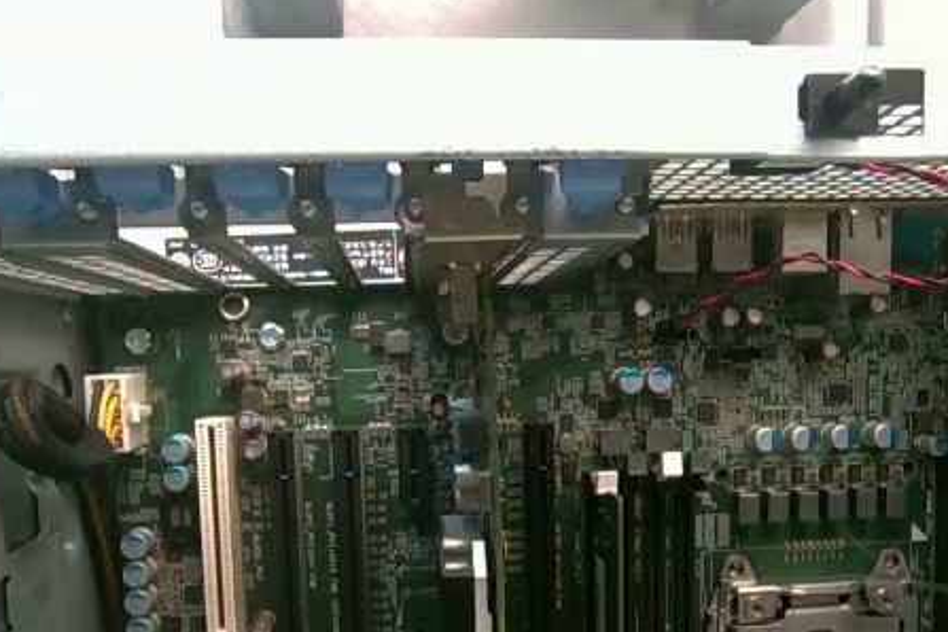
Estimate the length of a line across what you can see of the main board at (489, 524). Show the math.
Real span ~ 27.3 cm
Opposite edges: (122, 519), (934, 532)
Span in the image = sqrt((934 - 122)**2 + (532 - 519)**2) = 812 px
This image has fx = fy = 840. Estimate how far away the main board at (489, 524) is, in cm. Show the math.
Distance = focal length * real span / span in the image = 840 * 27.3 / 812 = 28.2 cm
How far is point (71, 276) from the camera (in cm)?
20.1
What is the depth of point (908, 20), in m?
0.293
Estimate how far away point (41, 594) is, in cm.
23.0
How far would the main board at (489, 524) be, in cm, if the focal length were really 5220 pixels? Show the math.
Distance = focal length * real span / span in the image = 5220 * 27.3 / 812 = 175.5 cm
